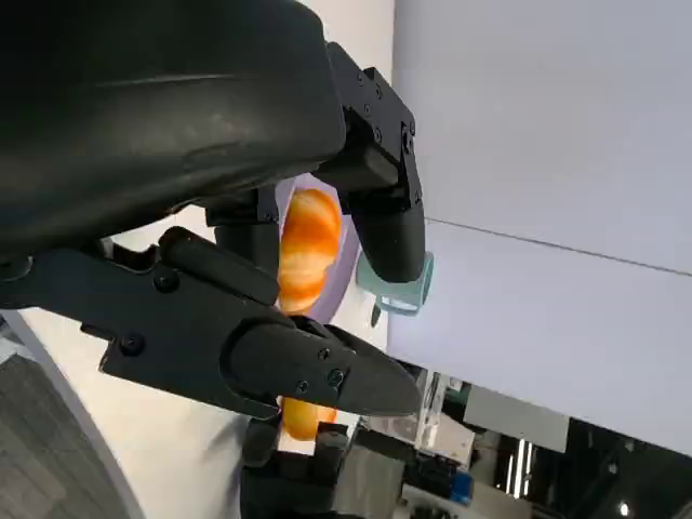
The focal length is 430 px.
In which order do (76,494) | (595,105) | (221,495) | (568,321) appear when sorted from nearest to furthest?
(221,495)
(595,105)
(568,321)
(76,494)

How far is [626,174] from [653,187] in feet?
0.121

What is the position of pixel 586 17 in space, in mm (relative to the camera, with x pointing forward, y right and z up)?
(477, 266, 277)

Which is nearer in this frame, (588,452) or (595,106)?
(595,106)

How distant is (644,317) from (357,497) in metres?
3.291

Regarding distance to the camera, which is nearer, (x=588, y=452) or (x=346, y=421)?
(x=346, y=421)

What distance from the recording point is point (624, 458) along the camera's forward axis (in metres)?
3.358

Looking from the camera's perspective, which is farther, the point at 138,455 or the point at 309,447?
the point at 309,447

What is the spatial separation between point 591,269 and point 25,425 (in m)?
1.213

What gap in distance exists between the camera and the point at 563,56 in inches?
20.00

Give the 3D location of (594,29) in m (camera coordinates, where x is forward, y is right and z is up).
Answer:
(0.480, 0.277, 0.265)

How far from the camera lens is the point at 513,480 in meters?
4.004

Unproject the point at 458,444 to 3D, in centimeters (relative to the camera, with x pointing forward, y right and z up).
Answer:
(271.6, 68.7, -118.2)

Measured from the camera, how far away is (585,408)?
806 millimetres

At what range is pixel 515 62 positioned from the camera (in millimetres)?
535

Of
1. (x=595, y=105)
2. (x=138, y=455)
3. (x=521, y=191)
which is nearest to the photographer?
(x=138, y=455)

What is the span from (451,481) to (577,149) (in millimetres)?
4275

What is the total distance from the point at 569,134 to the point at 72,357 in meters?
0.586

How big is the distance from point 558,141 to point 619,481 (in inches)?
159.86

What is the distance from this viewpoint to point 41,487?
3.401 feet

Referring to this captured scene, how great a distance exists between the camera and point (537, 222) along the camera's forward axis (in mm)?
641

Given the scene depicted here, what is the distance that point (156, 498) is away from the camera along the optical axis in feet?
0.921

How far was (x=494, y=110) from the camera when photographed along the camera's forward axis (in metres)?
0.579
